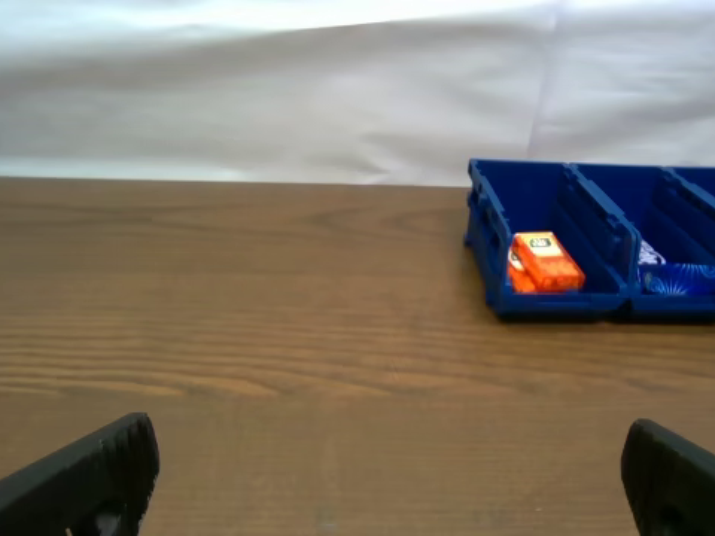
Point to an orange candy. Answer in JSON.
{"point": [542, 259]}
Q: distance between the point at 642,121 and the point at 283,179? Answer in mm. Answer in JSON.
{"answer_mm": 442}
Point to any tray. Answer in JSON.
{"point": [614, 304]}
